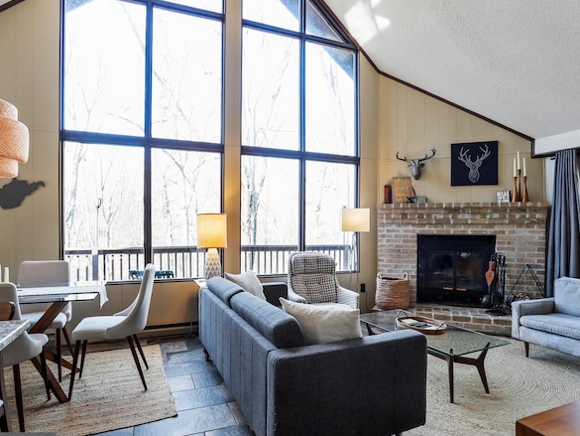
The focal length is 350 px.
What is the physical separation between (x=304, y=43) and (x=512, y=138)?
3.19 meters

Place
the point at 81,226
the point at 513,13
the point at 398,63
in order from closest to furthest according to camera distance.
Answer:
the point at 513,13 → the point at 81,226 → the point at 398,63

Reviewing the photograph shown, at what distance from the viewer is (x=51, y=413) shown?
2420 mm

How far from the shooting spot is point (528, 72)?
12.3ft

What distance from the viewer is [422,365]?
6.62 ft

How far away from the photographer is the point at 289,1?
5.03 metres

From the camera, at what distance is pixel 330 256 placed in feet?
15.4

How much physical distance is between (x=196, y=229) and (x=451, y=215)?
3407 mm

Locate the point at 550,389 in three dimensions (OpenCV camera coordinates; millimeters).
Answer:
(2094, 1377, 2754)

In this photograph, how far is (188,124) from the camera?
4.40 m

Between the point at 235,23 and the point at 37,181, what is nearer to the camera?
the point at 37,181

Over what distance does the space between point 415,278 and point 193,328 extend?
307cm

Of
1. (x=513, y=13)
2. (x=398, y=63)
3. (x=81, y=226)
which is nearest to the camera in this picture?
(x=513, y=13)

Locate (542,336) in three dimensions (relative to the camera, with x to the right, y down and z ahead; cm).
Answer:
(244, 114, 331)

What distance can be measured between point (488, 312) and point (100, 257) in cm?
476

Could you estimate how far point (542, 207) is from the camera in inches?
173

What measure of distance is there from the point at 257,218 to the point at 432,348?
2805 millimetres

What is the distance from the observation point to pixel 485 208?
4604mm

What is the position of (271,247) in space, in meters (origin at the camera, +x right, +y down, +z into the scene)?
(-0.26, 0.41, 4.84)

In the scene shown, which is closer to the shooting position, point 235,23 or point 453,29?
point 453,29

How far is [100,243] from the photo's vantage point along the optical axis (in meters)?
4.08

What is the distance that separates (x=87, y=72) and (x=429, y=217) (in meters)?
4.67

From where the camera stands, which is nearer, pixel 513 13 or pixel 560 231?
pixel 513 13
